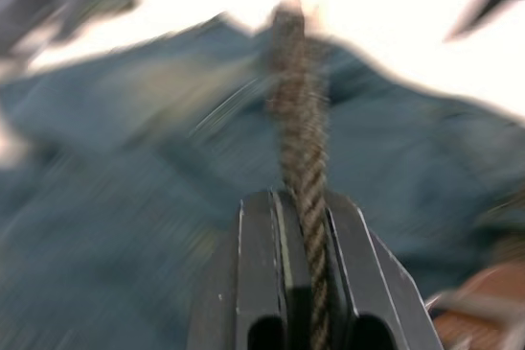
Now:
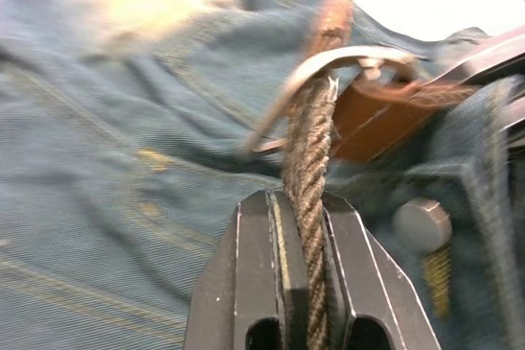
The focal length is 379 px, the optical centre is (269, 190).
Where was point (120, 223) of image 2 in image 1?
hidden
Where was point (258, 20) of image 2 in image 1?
hidden
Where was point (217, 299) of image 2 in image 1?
on the gripper
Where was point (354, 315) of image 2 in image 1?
on the gripper
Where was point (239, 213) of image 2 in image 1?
on the gripper
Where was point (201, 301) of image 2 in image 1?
on the gripper
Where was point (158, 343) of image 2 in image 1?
out of view
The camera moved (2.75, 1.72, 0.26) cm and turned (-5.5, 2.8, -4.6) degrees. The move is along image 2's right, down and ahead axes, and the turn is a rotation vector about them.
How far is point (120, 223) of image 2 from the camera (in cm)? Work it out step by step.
Match in image 1: hidden, so can't triangulate
Estimated depth ~ 18.1 cm
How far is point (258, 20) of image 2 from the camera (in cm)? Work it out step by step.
Match in image 1: hidden, so can't triangulate
Estimated depth ~ 28.9 cm
